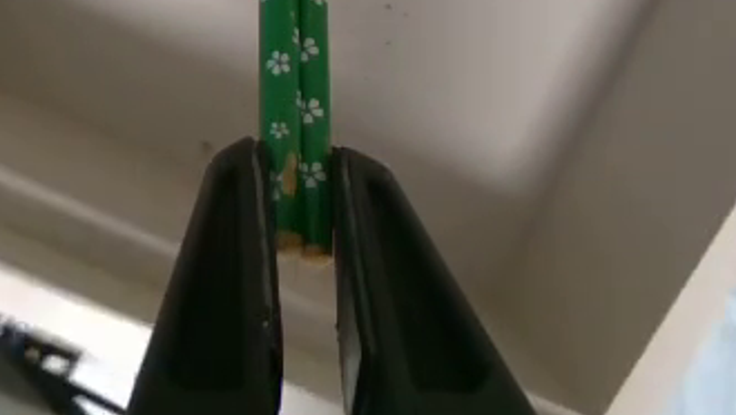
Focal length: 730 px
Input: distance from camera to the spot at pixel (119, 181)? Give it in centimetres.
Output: The camera is 30.2 centimetres from the spot at pixel (119, 181).
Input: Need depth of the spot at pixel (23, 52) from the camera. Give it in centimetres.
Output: 36.7 centimetres, roughly.
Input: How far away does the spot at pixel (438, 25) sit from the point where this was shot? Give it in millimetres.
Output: I'd say 386 millimetres.
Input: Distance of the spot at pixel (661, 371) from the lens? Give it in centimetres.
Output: Looks like 30.3 centimetres.
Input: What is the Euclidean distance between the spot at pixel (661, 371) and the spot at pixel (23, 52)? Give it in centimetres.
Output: They're about 33.5 centimetres apart.
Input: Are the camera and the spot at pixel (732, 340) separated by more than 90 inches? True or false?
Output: False
